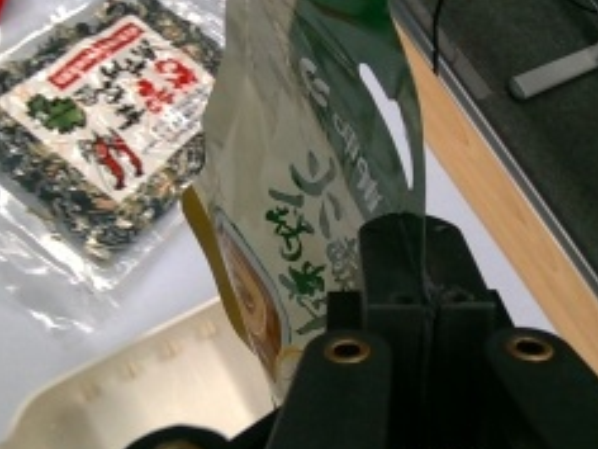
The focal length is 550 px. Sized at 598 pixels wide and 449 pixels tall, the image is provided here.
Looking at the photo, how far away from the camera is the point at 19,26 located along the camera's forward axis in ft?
1.340

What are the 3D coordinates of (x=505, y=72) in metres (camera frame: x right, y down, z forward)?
(0.586, -0.432, 1.505)

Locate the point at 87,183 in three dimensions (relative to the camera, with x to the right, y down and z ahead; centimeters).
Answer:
(-13.3, -2.6, 36.7)

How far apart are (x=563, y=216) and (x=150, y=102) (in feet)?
4.140

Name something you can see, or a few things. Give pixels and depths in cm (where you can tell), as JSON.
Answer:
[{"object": "clear bag", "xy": [79, 130]}, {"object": "tan-and-green pouch", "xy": [315, 171]}, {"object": "tray", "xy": [127, 402], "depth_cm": 33.6}]

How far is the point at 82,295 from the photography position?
35.4 centimetres

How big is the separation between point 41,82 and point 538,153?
1331mm

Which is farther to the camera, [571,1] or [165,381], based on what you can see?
[571,1]

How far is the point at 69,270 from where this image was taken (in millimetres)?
357

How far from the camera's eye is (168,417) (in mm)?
339

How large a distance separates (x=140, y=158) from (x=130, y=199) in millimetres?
30

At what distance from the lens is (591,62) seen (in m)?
1.553

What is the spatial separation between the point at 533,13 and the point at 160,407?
5.583ft

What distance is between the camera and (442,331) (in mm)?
76

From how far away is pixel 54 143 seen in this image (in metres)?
0.369

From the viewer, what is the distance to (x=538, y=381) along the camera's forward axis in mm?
62

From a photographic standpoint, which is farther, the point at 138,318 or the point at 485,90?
the point at 485,90

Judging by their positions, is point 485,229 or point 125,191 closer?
point 125,191
